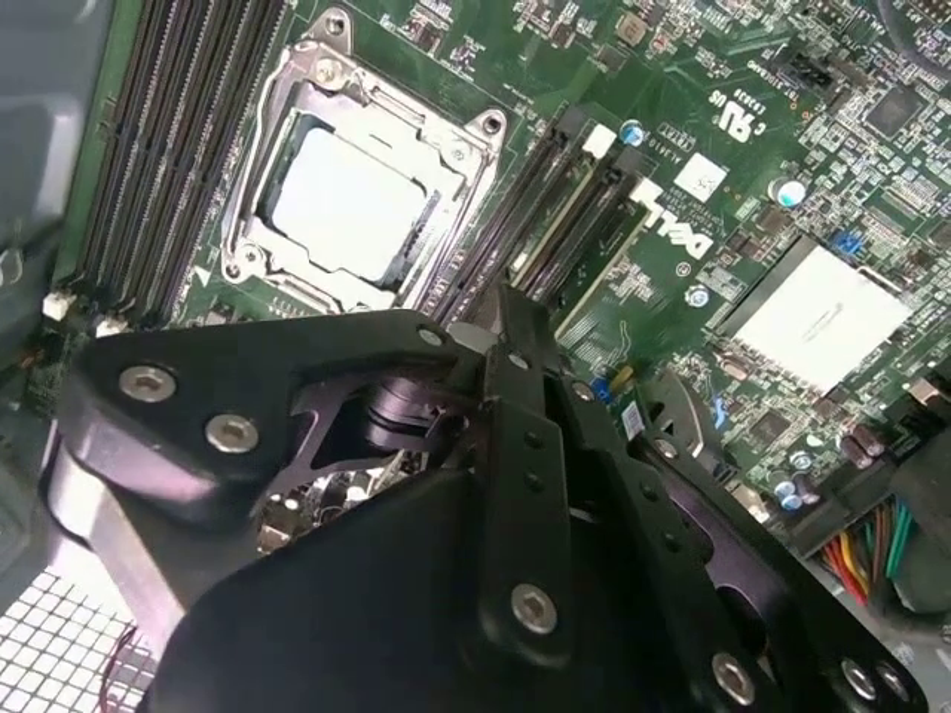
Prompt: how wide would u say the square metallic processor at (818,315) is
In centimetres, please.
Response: 4.6cm

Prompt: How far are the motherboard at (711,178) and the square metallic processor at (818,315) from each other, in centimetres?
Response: 6.0cm

